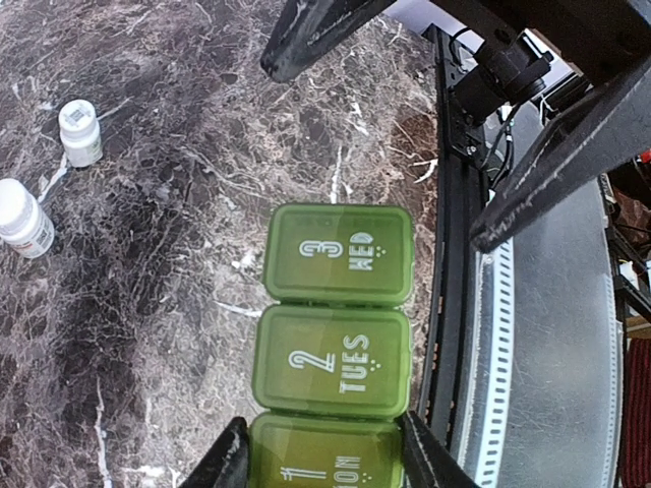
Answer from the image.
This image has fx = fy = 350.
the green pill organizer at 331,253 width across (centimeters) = 2.8
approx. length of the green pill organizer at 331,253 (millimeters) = 40
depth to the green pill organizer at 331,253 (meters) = 0.094
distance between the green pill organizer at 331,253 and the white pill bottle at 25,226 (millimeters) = 180
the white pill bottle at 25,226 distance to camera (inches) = 5.9
